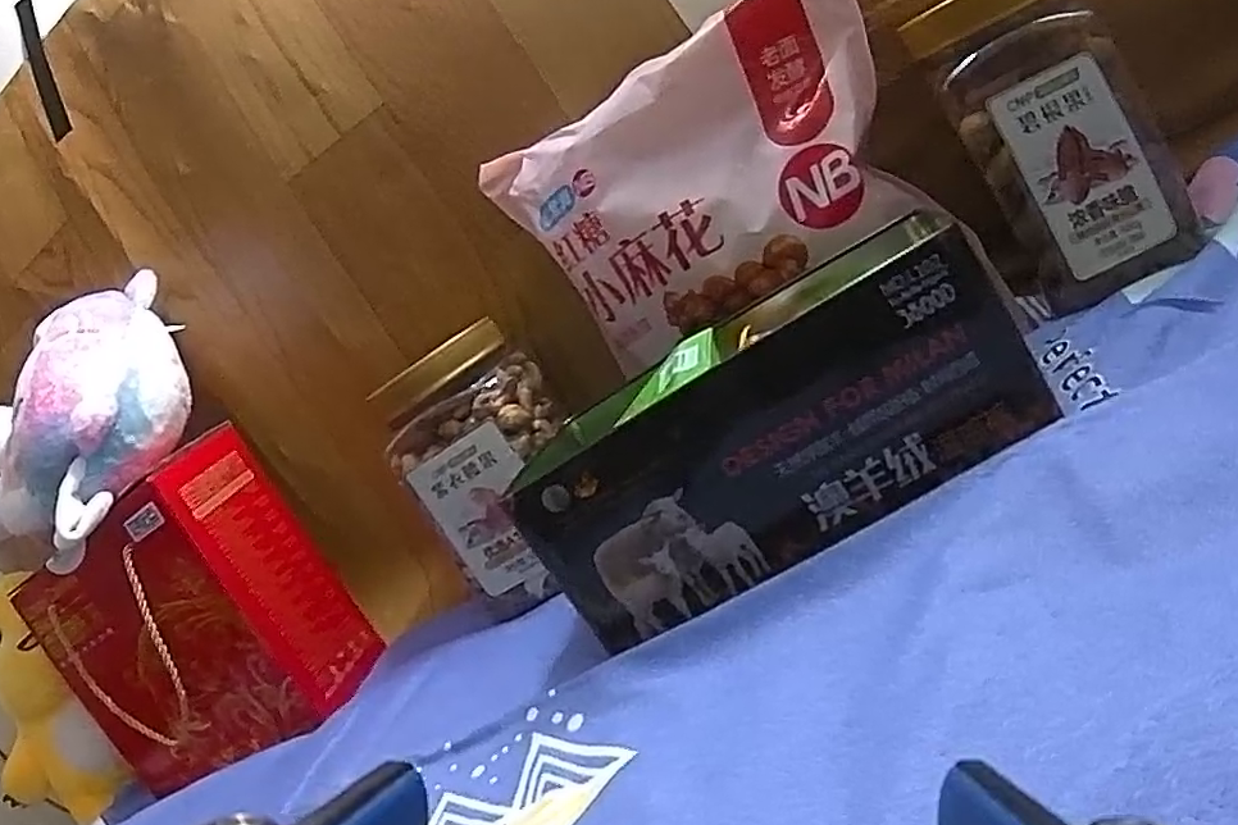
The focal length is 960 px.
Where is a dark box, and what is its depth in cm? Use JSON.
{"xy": [884, 372], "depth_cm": 32.6}
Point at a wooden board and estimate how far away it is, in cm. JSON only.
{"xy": [294, 71], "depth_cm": 51.5}
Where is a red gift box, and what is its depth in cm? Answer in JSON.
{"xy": [201, 625], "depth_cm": 55.0}
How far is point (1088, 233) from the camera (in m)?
0.405
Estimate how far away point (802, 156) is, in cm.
43.3
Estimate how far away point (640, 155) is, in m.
0.465
